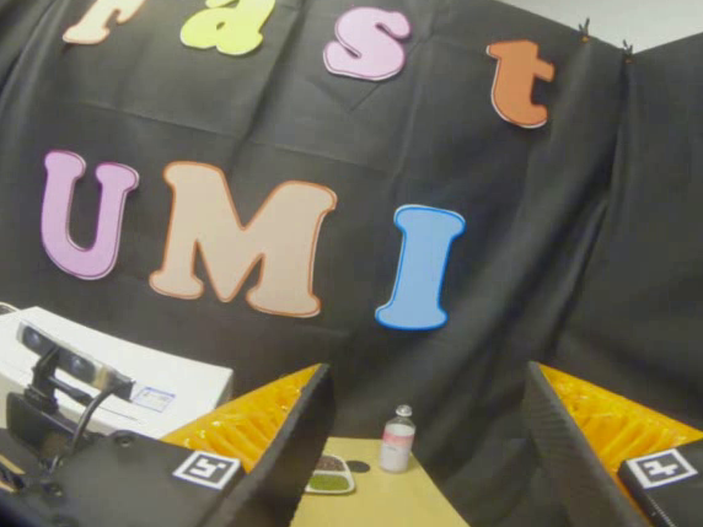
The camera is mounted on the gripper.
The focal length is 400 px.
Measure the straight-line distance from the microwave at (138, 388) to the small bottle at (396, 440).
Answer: Just about 50.2 cm.
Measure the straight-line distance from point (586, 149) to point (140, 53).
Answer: Just about 119.1 cm.
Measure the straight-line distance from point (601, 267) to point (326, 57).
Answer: Just about 90.0 cm.
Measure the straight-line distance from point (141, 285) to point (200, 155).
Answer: Just about 35.0 cm.
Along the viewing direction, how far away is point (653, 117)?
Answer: Looks like 74.3 cm.
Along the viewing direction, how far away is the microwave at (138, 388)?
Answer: Roughly 49.4 cm from the viewpoint.
